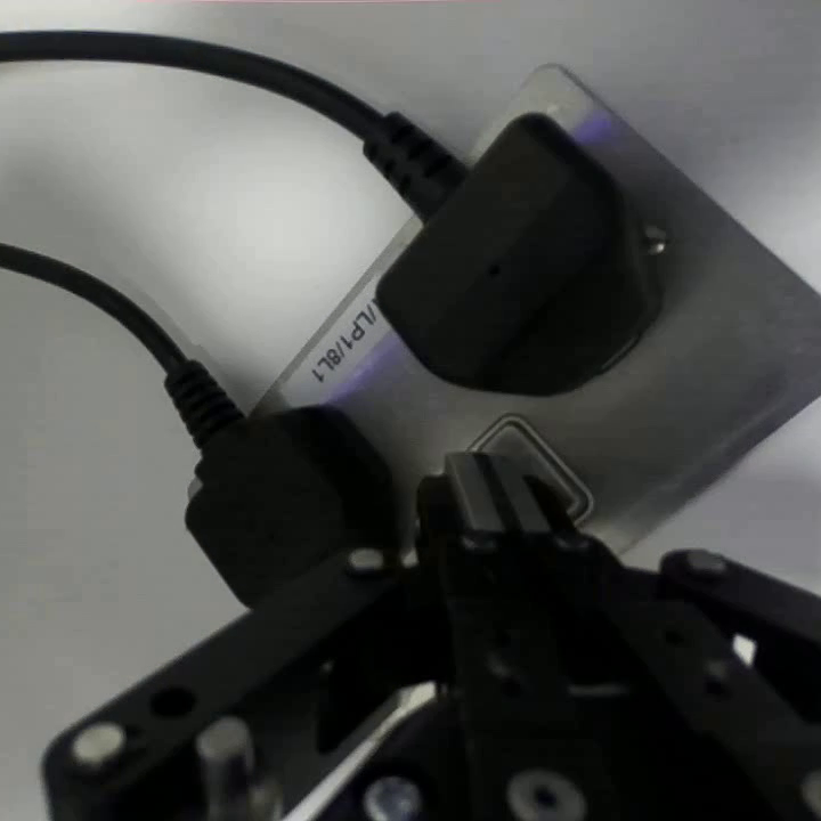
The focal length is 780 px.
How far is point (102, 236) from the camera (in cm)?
23.3
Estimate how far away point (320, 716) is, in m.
0.107
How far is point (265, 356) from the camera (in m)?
0.208
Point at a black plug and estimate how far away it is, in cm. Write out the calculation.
Location: (517, 292)
Endpoints: (426, 366), (620, 191)
Span in pixels = sqrt((620 - 426)**2 + (366 - 191)**2) = 261 px
True span ~ 4.8 cm
Depth = focal length * true span / span in pixels = 780 * 4.8 / 261 = 14.3 cm
